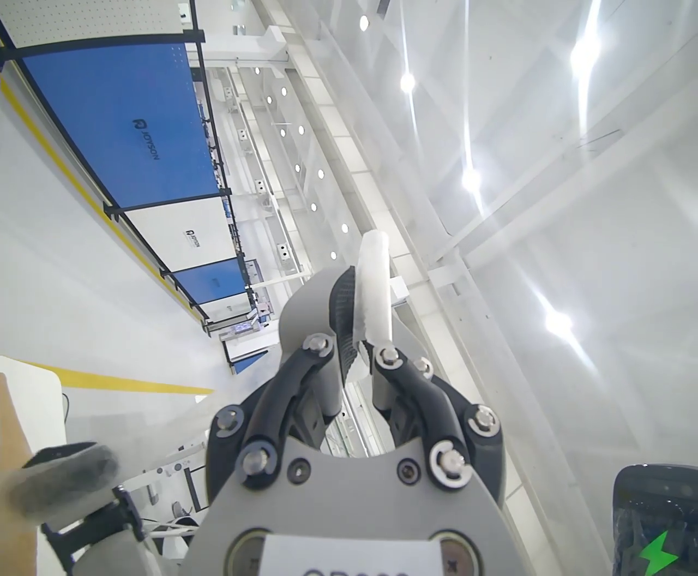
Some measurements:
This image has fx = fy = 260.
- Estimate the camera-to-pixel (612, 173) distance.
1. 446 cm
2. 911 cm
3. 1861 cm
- 1. 446 cm
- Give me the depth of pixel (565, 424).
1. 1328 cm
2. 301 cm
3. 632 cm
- 3. 632 cm
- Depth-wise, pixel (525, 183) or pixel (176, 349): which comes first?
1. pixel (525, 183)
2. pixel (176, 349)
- 2. pixel (176, 349)
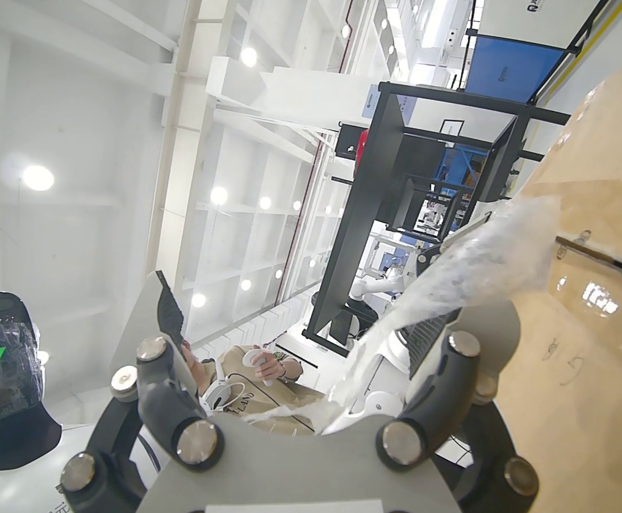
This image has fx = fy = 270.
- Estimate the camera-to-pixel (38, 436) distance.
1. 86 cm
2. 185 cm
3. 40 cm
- 3. 40 cm
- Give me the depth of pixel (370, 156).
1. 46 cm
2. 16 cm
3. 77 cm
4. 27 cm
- 3. 77 cm
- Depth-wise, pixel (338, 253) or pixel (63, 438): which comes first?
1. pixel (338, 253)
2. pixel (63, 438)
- 2. pixel (63, 438)
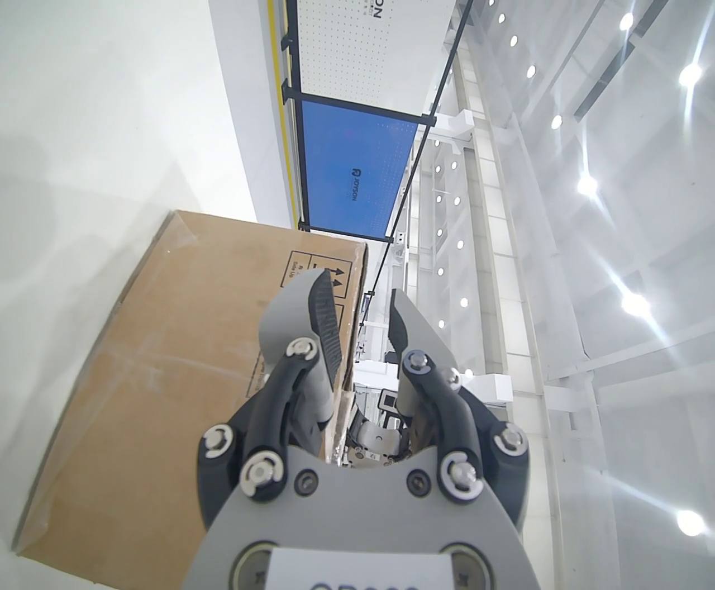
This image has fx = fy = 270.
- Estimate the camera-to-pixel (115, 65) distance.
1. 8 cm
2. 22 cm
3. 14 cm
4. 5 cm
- 3. 14 cm
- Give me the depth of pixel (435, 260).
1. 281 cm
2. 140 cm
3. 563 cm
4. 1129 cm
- 4. 1129 cm
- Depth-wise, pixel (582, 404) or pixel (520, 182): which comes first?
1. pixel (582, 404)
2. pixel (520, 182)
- 1. pixel (582, 404)
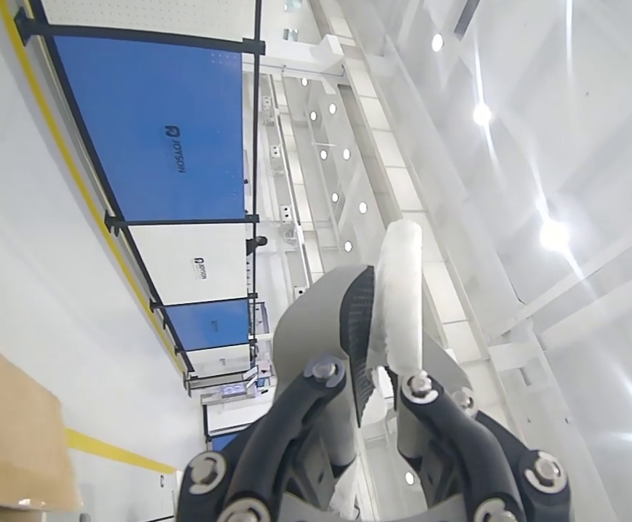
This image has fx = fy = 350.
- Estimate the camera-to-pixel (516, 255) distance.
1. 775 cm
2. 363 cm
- 1. 775 cm
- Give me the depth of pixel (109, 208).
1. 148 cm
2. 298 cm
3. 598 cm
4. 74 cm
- 2. 298 cm
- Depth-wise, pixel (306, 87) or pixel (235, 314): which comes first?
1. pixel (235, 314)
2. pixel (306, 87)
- 1. pixel (235, 314)
